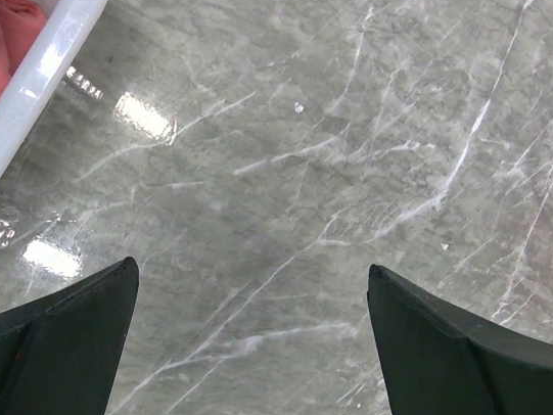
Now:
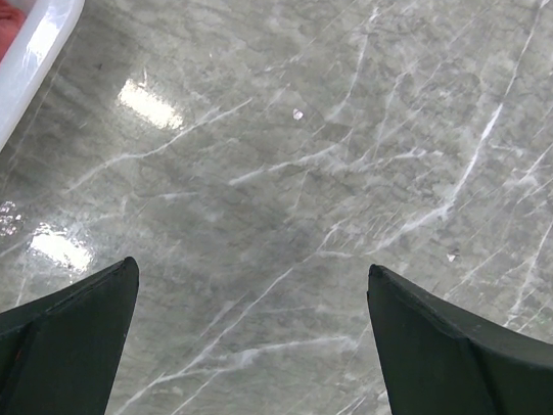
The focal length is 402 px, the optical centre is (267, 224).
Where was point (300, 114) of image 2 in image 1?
[300, 108]
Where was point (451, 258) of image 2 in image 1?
[445, 246]
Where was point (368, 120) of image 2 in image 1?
[365, 113]
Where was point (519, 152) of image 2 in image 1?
[507, 146]
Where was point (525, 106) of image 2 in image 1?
[512, 102]
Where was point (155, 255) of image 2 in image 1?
[163, 242]
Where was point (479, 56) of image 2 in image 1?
[468, 54]
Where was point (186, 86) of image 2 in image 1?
[193, 79]
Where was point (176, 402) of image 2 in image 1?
[182, 389]
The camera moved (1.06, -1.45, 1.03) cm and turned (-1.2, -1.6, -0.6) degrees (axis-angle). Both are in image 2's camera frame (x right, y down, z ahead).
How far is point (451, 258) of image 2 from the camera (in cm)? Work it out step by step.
In image 1: (445, 246)
Lens distortion: small
With the camera's turn undone = (445, 246) rotated by (1.2, 1.6, 0.6) degrees = (458, 240)
Disparity in y = 240 − 258 = -18 px
Pixels from centre = 240 − 224 = 16 px
Depth = (focal length × move down − pixels from centre × move ahead) ÷ disparity = (402 × (-1.45) − 16 × 1.03) ÷ (-18) = (-582.9 − 16.48) ÷ (-18) = -599.38 ÷ (-18) = 33.3 cm
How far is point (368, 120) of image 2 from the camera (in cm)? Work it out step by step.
In image 1: (365, 113)
Lens distortion: small
With the camera's turn undone = (365, 113) rotated by (1.2, 1.6, 0.6) degrees = (379, 104)
Disparity in y = 104 − 120 = -16 px
Pixels from centre = 104 − 224 = -120 px
Depth = (focal length × move down − pixels from centre × move ahead) ÷ disparity = (402 × (-1.45) − (-120) × 1.03) ÷ (-16) = (-582.9 − (-123.6)) ÷ (-16) = -459.3 ÷ (-16) = 28.7 cm
